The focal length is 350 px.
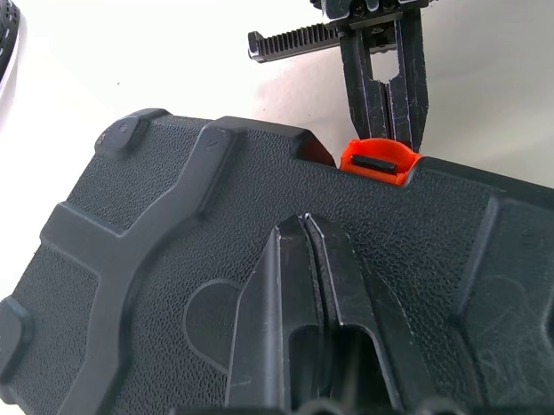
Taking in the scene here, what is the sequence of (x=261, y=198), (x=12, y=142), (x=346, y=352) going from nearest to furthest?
1. (x=346, y=352)
2. (x=261, y=198)
3. (x=12, y=142)

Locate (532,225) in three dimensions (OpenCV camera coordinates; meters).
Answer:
(0.064, 0.004, 0.087)

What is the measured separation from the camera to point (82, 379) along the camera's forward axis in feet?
0.362

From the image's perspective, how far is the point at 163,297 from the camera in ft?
0.363

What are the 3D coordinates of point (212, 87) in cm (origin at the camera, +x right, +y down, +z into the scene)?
(-4.1, -7.7, 22.5)

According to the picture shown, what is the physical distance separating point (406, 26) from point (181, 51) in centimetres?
17.5

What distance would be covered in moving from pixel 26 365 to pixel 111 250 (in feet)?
0.180

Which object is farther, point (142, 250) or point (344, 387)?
point (142, 250)

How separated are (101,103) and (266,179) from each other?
0.689ft

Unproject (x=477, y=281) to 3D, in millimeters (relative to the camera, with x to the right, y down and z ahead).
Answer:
(50, 18, 87)

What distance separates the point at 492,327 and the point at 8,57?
45.5 cm

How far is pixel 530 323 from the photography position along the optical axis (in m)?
0.081

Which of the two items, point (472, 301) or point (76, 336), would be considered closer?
point (472, 301)

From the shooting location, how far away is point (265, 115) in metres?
0.201

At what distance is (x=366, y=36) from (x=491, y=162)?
0.238 ft

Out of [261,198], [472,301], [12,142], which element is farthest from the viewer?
[12,142]

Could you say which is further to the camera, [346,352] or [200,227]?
[200,227]

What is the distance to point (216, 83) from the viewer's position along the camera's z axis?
0.224 metres

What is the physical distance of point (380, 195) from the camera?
102 millimetres

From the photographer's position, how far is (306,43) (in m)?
0.151

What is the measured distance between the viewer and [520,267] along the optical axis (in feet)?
0.279

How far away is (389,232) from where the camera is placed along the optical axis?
0.098 meters
